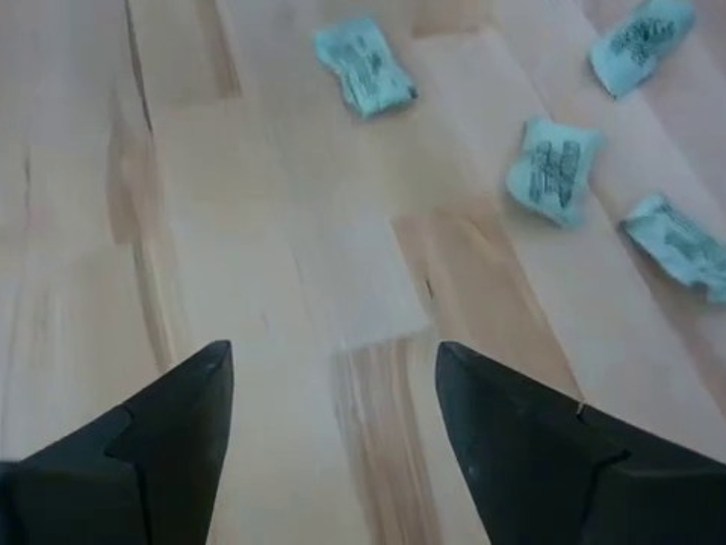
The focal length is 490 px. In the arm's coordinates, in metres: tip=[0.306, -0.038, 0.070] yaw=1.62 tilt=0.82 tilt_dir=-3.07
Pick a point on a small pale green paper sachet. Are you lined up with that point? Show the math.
Small pale green paper sachet: pixel (356, 55)
Spot straight below the gripper: (326, 421)
Offset right in the image ≈ 0.018 m
Offset up in the image ≈ 0.164 m
Image right, in the arm's axes = (cos(yaw), sin(yaw)) = (cos(1.62), sin(1.62)) = (-0.049, 0.999)
Image up, in the arm's axes = (-sin(yaw), cos(yaw)) = (-0.999, -0.049)
Move = offset right × image right + offset up × image up = 0.018 × (-0.049, 0.999) + 0.164 × (-0.999, -0.049) = (-0.165, 0.010) m
Goal = tip + move = (0.306, -0.038) + (-0.165, 0.010) = (0.141, -0.028) m
Distance to move = √((-0.165)² + 0.010²) = 0.165 m
Lined up (within 0.02 m)? 0.165 ≥ 0.02, so no
